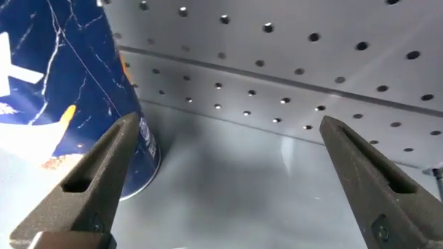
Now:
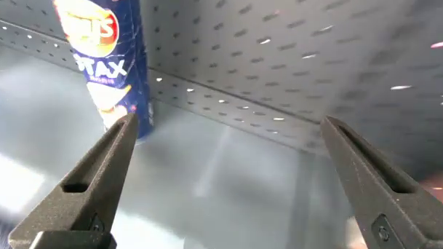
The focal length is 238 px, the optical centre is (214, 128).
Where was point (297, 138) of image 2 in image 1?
[423, 150]
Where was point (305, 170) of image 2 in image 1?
hidden
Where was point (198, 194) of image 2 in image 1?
out of view
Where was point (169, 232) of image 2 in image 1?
out of view
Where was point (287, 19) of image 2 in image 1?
out of view
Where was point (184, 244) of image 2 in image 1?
out of view
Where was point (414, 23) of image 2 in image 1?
out of view
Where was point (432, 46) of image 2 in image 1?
out of view
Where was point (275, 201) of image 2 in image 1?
out of view
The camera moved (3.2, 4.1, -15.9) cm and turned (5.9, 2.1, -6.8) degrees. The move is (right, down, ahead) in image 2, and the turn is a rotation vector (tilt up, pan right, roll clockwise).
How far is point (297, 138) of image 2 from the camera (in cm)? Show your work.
In image 1: (423, 150)
Lens distortion: small
Corrected for the turn = (423, 150) rotated by (-5.9, -2.1, 6.8) degrees = (407, 198)
Disparity in x = 407 − 297 = 110 px
Pixels from centre = 407 − 214 = 193 px
Depth = (focal length × move right − pixels from centre × move ahead) / disparity = (238 × 3.2 − 193 × (-15.9)) / 110 = (761.6 − (-3068.7)) / 110 = 3830.3 / 110 = 34.8 cm
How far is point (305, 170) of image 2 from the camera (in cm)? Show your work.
In image 1: hidden, so can't triangulate
Depth ≈ 35.6 cm
